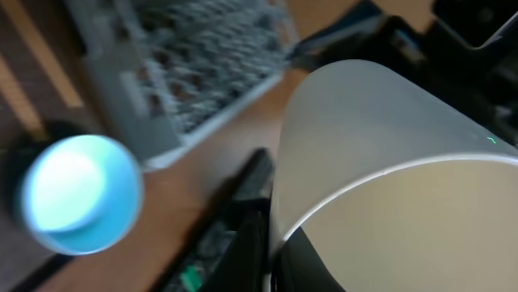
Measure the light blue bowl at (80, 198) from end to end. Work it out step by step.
Physical size ≈ 12.1 cm
Opposite edges: (20, 195), (142, 195)
Size in pixels = 142 - 20 = 122 px
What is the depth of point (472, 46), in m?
0.19
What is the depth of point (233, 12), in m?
0.69
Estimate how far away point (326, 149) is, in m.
0.09
